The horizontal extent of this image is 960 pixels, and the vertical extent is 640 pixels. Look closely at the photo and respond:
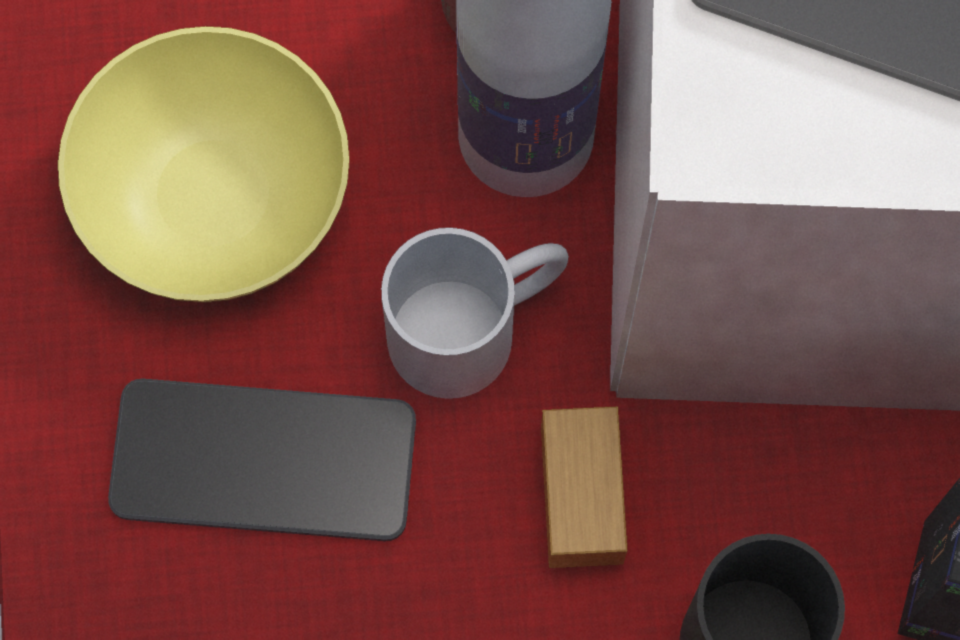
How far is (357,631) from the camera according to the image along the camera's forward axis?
4.456 ft

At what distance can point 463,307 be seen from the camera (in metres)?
1.405

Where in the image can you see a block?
(583,487)

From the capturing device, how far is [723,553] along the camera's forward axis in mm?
1257

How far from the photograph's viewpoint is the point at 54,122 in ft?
4.720

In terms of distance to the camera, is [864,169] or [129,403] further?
[129,403]

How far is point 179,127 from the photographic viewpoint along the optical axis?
4.696ft

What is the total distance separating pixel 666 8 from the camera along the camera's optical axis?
3.624 ft

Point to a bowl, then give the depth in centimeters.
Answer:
(203, 164), 142.8 centimeters

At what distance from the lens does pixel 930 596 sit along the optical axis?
1262 millimetres

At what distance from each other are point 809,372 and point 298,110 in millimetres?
316

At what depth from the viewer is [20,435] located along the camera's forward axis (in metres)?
1.388

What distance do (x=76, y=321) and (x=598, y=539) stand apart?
312 mm

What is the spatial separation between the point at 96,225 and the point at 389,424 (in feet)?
0.628

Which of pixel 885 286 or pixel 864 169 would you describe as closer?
pixel 864 169

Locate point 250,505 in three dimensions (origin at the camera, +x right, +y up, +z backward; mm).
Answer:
(-122, -99, -1369)

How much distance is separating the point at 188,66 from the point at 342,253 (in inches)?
5.25

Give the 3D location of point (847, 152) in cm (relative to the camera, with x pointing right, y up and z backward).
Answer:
(15.5, 7.1, -108.6)

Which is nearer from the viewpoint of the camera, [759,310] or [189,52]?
[759,310]
